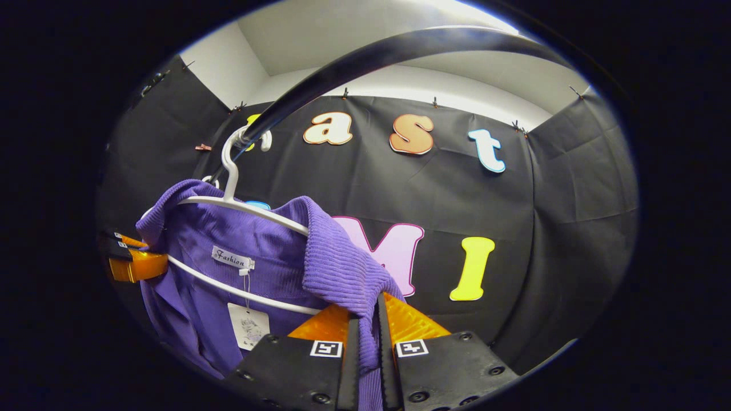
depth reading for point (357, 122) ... 30.0 inches.
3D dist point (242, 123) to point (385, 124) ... 33.0 inches.
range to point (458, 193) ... 26.2 inches.
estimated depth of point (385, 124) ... 29.7 inches.
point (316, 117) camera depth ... 30.6 inches.
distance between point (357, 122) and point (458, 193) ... 22.6 inches.
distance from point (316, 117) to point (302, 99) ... 33.4 inches.
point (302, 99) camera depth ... 3.4 inches.
